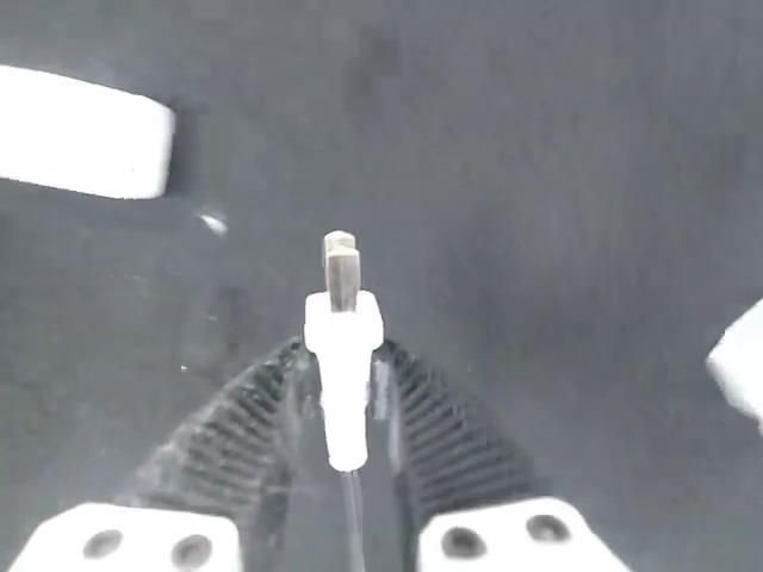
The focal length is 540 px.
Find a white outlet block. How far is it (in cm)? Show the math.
Position in the image: (78, 148)
Edge pixels: (72, 191), (92, 83)
Apparent size = √((92 − 72)² + (191 − 83)²) = 110 px
True size ≈ 3.1 cm
Distance = focal length × true size / apparent size = 540 × 3.1 / 110 = 15.2 cm
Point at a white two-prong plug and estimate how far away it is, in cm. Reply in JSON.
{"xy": [341, 347], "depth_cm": 11.8}
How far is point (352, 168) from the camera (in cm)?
18.2
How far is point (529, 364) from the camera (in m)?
0.20
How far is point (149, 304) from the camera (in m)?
0.18
